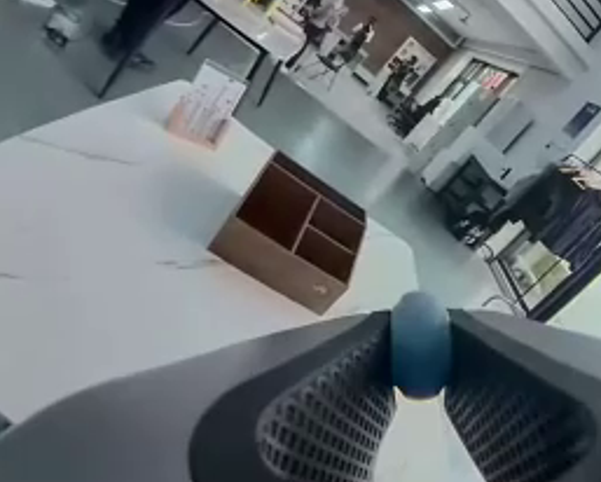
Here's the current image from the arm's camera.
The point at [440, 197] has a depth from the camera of 4150mm.
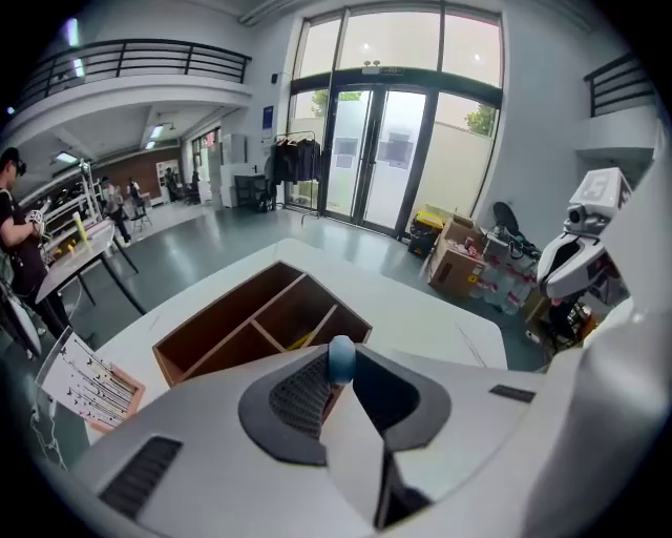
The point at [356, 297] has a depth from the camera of 347mm.
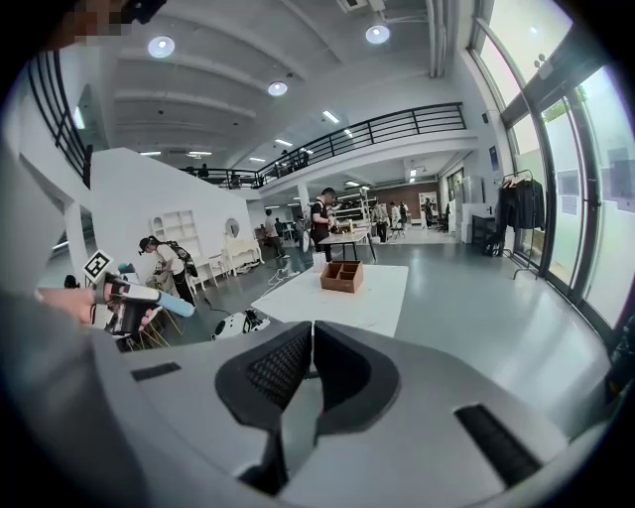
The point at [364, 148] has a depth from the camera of 3550mm.
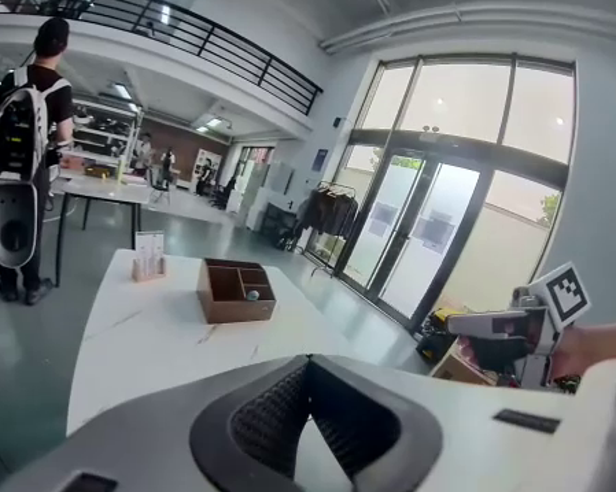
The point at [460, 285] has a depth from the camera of 2245mm.
